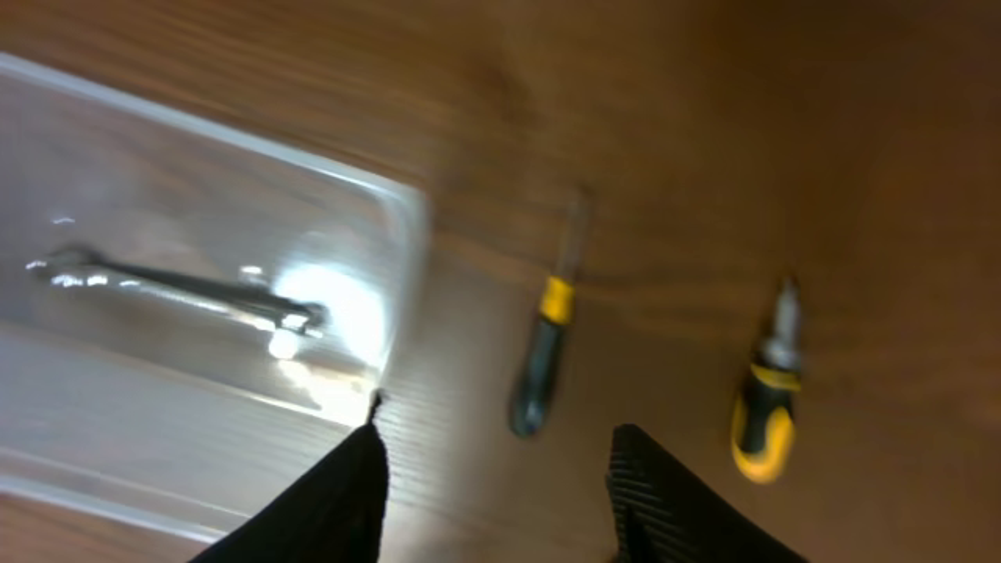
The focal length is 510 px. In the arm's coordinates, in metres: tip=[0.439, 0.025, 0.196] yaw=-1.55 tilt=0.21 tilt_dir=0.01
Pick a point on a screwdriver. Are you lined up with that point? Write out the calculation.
Screwdriver: pixel (537, 377)
Spot straight below the gripper: (497, 261)
Gap right in the picture ≈ 0.024 m
Gap up in the picture ≈ -0.067 m
Picture right, in the arm's axes = (cos(yaw), sin(yaw)) = (cos(-1.55), sin(-1.55)) = (0.021, -1.000)
Picture up, in the arm's axes = (-sin(yaw), cos(yaw)) = (1.000, 0.021)
Move = gap right · picture right + gap up · picture up = 0.024 · (0.021, -1.000) + (-0.067) · (1.000, 0.021) = (-0.066, -0.025) m
New position = tip + move = (0.439, 0.025) + (-0.066, -0.025) = (0.373, 0.000) m
Length of the move = √((-0.066)² + (-0.025)²) = 0.071 m
Lined up (within 0.02 m)? 0.071 ≥ 0.02, so no
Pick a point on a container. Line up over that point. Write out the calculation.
Container: pixel (213, 252)
Spot straight below the gripper: (497, 261)
Gap right in the picture ≈ -0.169 m
Gap up in the picture ≈ 0.004 m
Picture right, in the arm's axes = (cos(yaw), sin(yaw)) = (cos(-1.55), sin(-1.55)) = (0.021, -1.000)
Picture up, in the arm's axes = (-sin(yaw), cos(yaw)) = (1.000, 0.021)
Move = gap right · picture right + gap up · picture up = -0.169 · (0.021, -1.000) + 0.004 · (1.000, 0.021) = (0.000, 0.169) m
New position = tip + move = (0.439, 0.025) + (0.000, 0.169) = (0.439, 0.194) m
Length of the move = √(0.000² + 0.169²) = 0.169 m
Lined up already (within 0.02 m)? 0.169 ≥ 0.02, so no
